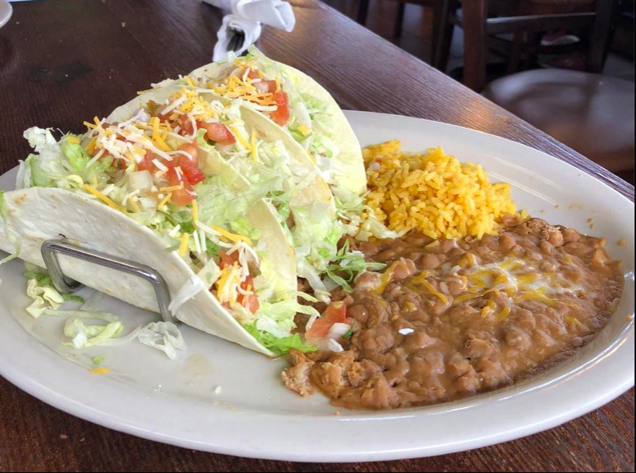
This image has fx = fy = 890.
To grasp the shredded cheddar cheese at column 104, row 198, the gripper must open about 0.1 in.
Comparing the refried bean and the diced tomato at column 328, row 321, the one that measures more along its longest axis is the refried bean.
